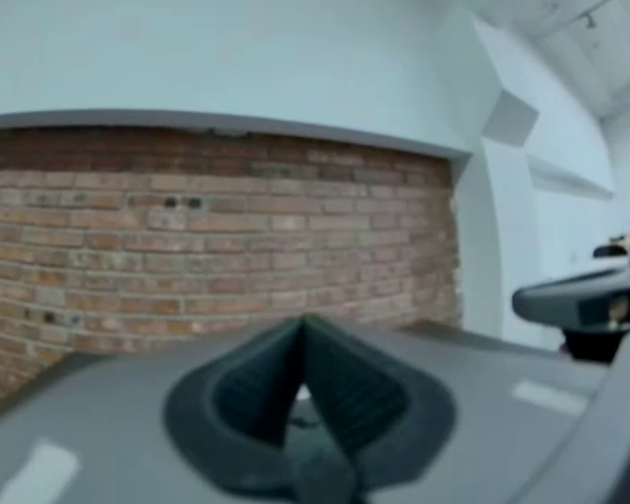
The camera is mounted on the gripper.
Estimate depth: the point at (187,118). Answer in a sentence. From the lens, the point at (187,118) is about 20.9 inches away.
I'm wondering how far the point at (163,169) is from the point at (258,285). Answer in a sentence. The direct distance between the point at (258,285) and the point at (163,169) works out to 17.5 inches.
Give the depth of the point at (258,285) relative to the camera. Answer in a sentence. Along the camera's viewing axis, the point at (258,285) is 27.9 inches out.
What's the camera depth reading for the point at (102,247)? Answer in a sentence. The range from the camera to the point at (102,247) is 21.5 inches.
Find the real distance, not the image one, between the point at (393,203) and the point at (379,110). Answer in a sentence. The 3D distance between the point at (393,203) and the point at (379,110) comes to 13.7 inches.
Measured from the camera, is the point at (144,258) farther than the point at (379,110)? No.
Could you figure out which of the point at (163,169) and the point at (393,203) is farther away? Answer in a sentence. For the point at (163,169) versus the point at (393,203), the deeper object is the point at (393,203).
